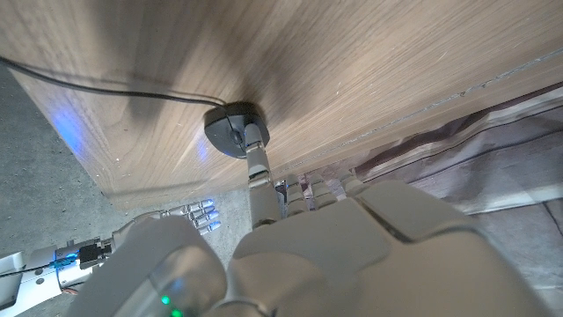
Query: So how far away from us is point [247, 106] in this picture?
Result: 0.178 m
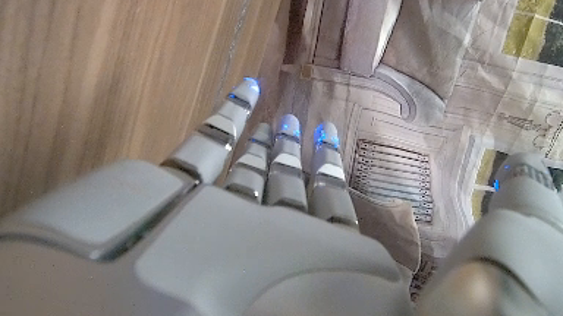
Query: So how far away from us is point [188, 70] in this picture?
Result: 0.313 m
